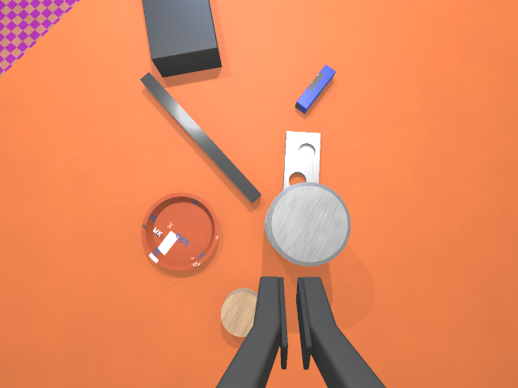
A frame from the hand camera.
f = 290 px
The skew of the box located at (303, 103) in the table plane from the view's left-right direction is 53°.
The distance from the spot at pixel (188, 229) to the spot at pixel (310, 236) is 16.8 cm.
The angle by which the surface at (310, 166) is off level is 0°.
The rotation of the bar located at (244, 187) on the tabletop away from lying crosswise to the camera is 48°.
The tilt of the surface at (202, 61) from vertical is 0°.
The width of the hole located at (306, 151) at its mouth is 2.1 cm.
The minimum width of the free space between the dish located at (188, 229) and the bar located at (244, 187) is 3.9 cm.
